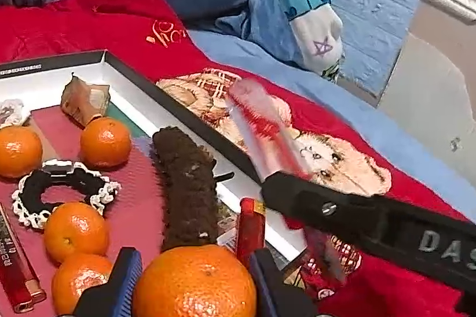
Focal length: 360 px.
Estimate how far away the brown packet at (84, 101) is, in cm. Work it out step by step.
True size ≈ 3.9 cm
Opposite edges: (77, 124), (90, 83)
Apparent size = sqrt((90 - 77)^2 + (124 - 83)^2) = 43 px
Distance = focal length * true size / apparent size = 360 * 3.9 / 43 = 32.7 cm
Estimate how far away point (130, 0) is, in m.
0.577
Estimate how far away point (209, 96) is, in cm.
42.1
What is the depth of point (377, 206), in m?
0.102
